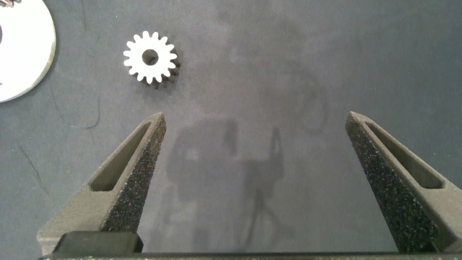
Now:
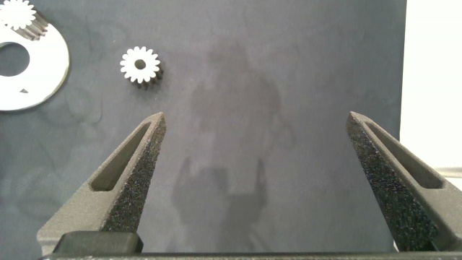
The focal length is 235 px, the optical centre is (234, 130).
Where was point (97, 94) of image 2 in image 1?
[94, 89]
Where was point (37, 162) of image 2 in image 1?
[18, 172]
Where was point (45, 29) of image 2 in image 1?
out of view
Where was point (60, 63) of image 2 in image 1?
[45, 40]
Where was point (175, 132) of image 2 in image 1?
[190, 146]
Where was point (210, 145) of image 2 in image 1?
[233, 166]
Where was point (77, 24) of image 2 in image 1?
out of view
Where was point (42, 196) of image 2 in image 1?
[25, 213]
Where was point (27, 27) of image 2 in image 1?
out of view
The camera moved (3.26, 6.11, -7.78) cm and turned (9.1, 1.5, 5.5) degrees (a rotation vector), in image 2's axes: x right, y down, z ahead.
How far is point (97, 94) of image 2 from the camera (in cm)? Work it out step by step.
In image 1: (94, 89)
Lens distortion: small
Without the rotation = (94, 89) rotated by (-9.1, -1.5, -5.5) degrees = (86, 140)
Disparity in y = 140 - 94 = 46 px
Pixels from centre = 140 - 130 = 10 px
Depth = (focal length × move down - pixels from centre × move ahead) / disparity = (235 × 6.11 - 10 × (-7.78)) / 46 = (1435.85 - (-77.8)) / 46 = 1513.65 / 46 = 32.9 cm
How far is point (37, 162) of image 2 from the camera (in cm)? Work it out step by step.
In image 1: (18, 172)
Lens distortion: small
Without the rotation = (18, 172) rotated by (-9.1, -1.5, -5.5) degrees = (2, 236)
Disparity in y = 236 - 162 = 74 px
Pixels from centre = 236 - 130 = 106 px
Depth = (focal length × move down - pixels from centre × move ahead) / disparity = (235 × 6.11 - 106 × (-7.78)) / 74 = (1435.85 - (-824.68)) / 74 = 2260.53 / 74 = 30.5 cm
